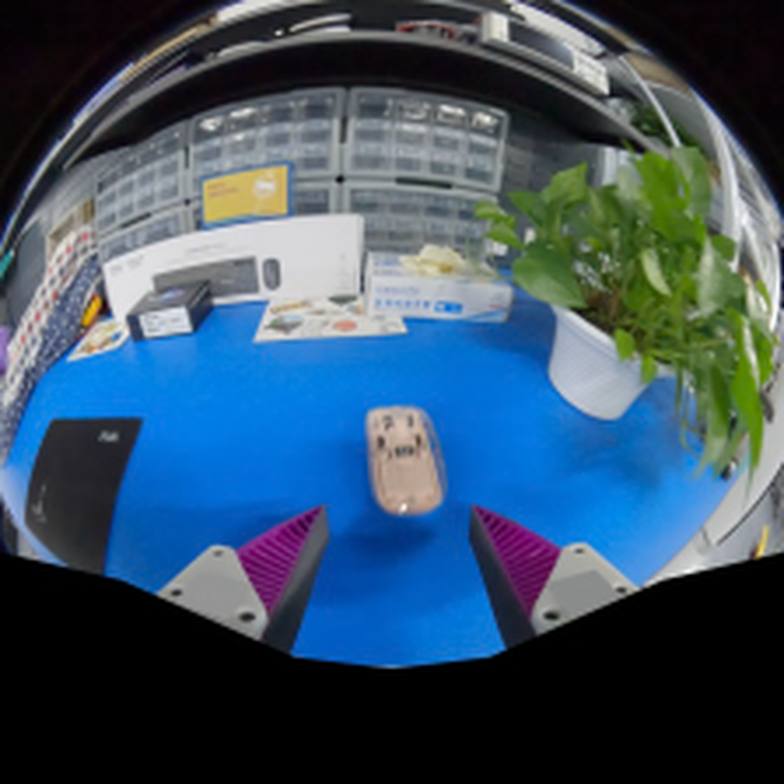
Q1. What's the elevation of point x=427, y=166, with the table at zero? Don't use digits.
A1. nine inches

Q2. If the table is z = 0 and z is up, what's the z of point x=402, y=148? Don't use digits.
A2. ten inches

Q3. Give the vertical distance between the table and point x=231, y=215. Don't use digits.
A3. six inches

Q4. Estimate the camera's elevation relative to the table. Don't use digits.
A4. eight inches

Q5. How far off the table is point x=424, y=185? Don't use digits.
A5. eight inches

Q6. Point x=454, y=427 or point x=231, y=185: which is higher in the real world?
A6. point x=231, y=185

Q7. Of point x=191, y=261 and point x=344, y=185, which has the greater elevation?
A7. point x=344, y=185

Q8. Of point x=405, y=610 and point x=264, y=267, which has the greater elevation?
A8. point x=264, y=267

